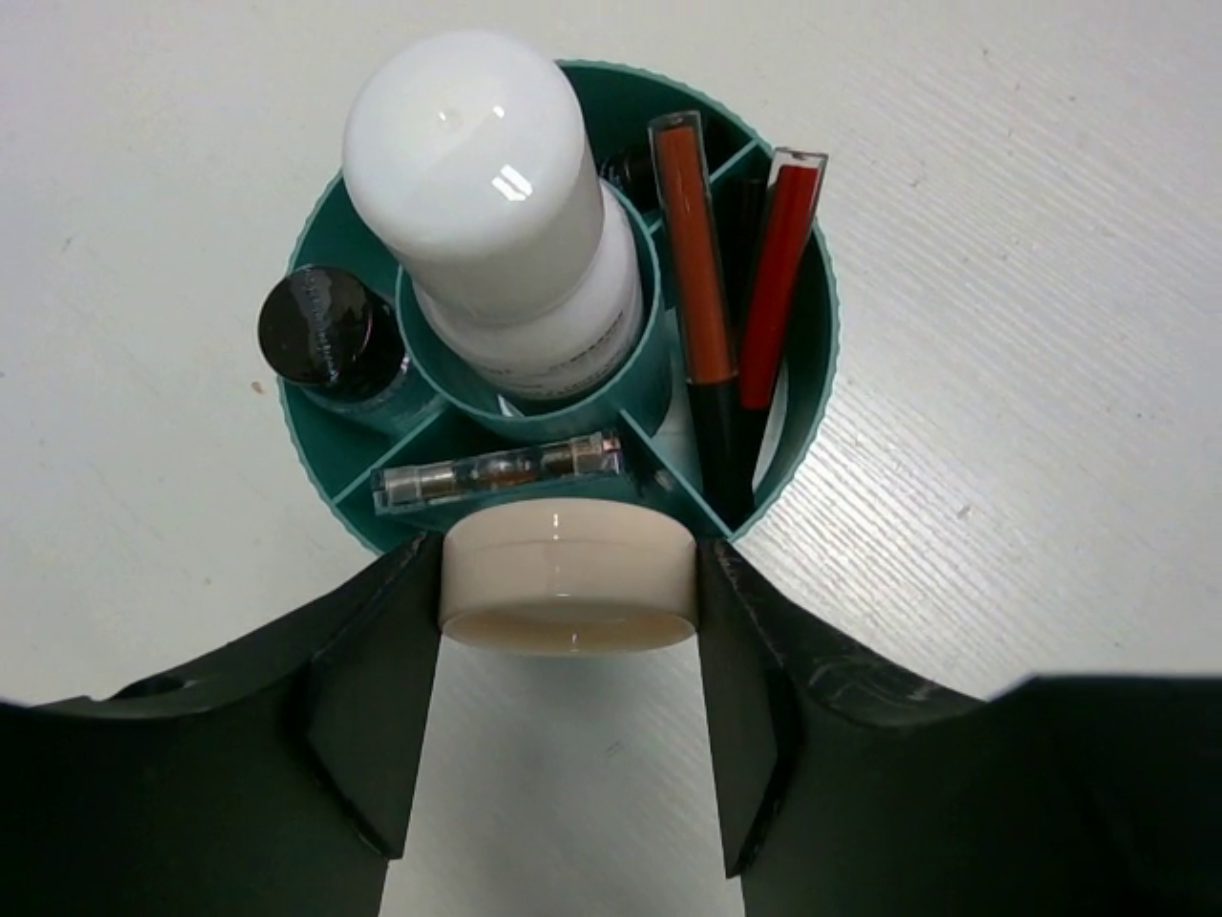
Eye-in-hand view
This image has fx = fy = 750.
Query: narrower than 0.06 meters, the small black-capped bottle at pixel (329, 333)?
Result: yep
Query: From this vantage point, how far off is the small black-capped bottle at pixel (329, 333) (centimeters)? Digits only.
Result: 18.2
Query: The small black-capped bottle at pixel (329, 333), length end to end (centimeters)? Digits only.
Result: 5.1
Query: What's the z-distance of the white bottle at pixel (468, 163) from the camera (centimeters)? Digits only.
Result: 10.2
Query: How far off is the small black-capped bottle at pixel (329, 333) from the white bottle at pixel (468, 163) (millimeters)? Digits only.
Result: 93
